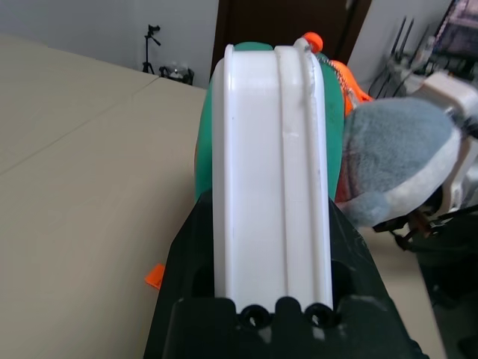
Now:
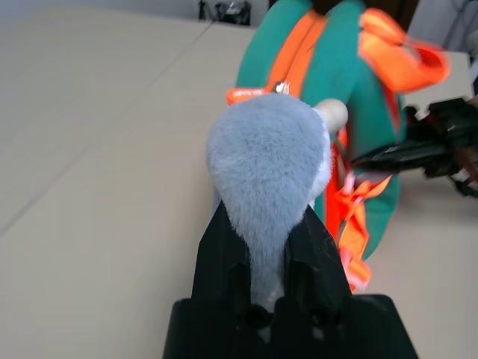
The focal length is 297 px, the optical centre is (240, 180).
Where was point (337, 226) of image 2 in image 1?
hidden
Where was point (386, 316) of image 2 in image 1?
on the gripper
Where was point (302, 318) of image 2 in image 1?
on the gripper
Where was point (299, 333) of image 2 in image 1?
on the gripper
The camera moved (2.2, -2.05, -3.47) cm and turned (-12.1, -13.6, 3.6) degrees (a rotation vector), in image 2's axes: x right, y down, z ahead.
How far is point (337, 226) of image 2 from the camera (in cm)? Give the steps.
Match in image 1: hidden, so can't triangulate
Depth by eye ≈ 26.3 cm
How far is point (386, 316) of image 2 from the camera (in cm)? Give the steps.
Match in image 1: it moves with the camera, so can't triangulate
Depth by eye ≈ 6.2 cm
